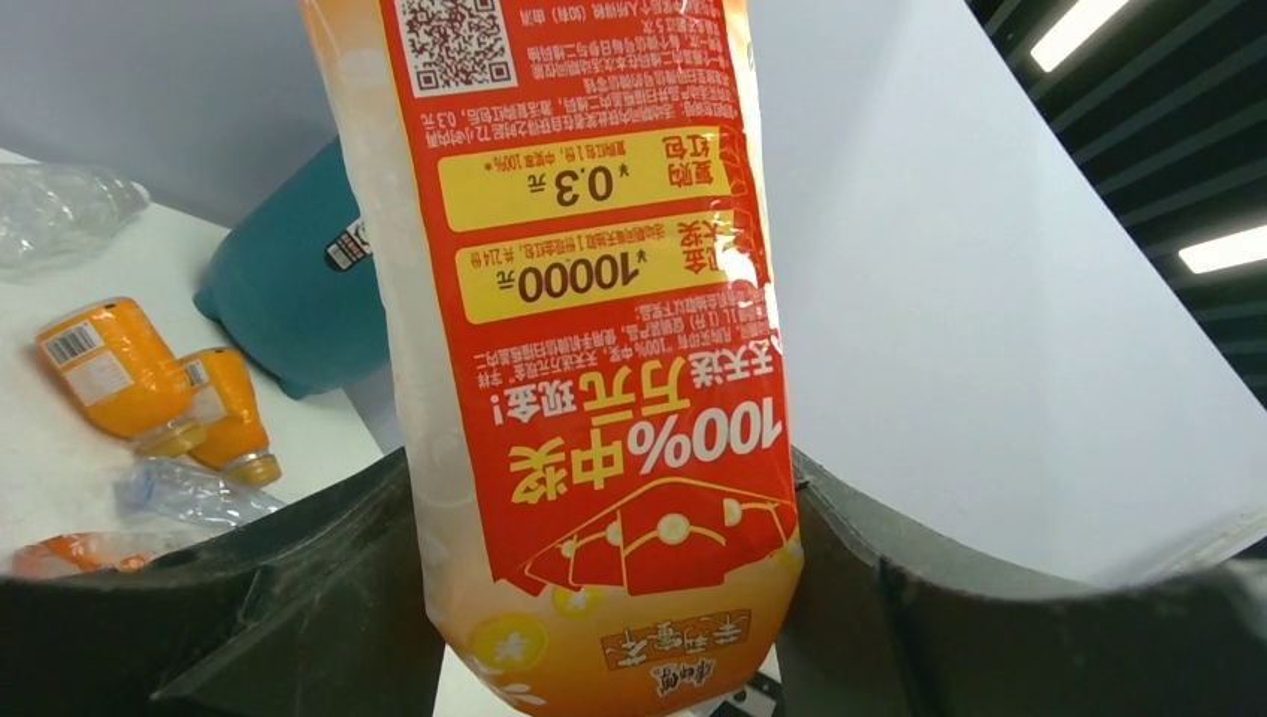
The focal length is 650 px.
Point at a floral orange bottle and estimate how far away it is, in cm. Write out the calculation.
Location: (108, 354)
Endpoints: (77, 311), (177, 455)
Apparent span = √((177 − 77)² + (455 − 311)²) = 175 px
Real span ≈ 11.5 cm
Depth = focal length × real span ÷ apparent span = 650 × 11.5 ÷ 175 = 42.7 cm
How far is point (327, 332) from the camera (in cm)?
63.8
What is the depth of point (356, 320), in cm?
63.6
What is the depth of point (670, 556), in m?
0.086
